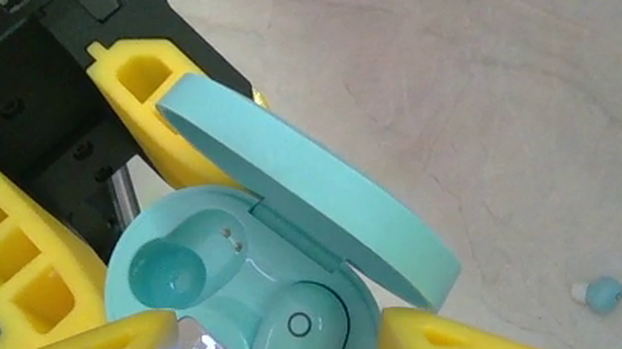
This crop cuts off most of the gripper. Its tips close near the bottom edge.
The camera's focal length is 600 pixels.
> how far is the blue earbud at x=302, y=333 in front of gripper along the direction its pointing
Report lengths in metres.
Approximately 0.01 metres.
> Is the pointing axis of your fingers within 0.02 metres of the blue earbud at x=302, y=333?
Yes.
